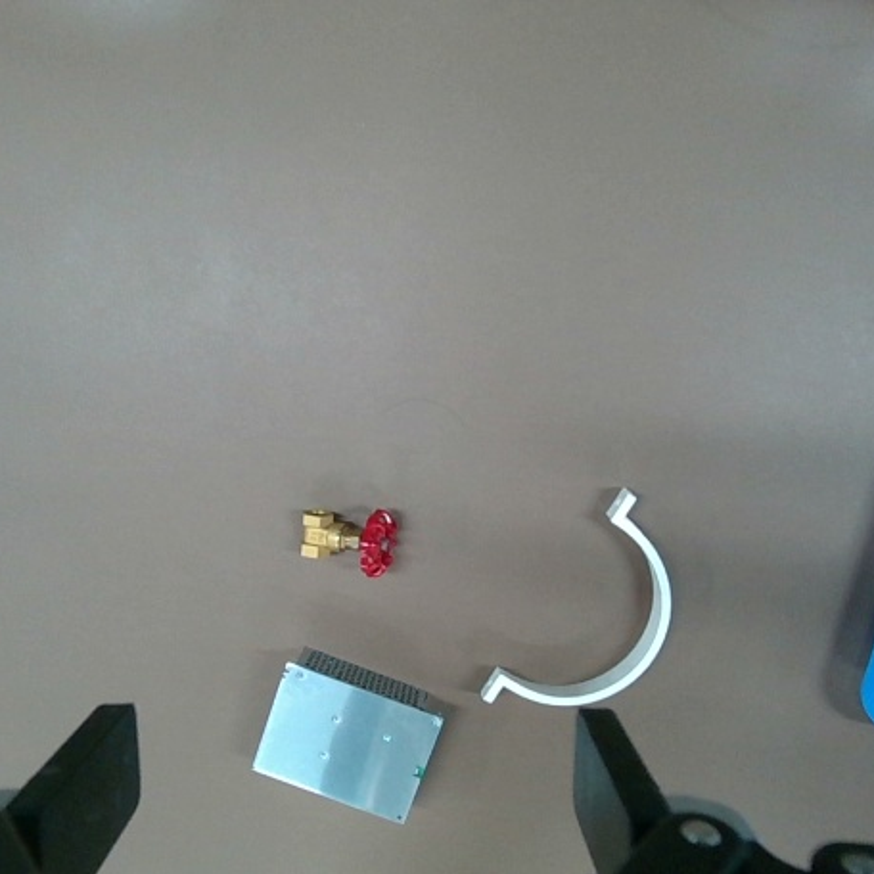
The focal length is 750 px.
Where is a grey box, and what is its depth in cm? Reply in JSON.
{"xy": [351, 733], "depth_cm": 58.1}
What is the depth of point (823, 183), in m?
0.535
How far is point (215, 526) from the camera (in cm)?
60.5
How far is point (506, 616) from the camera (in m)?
0.597
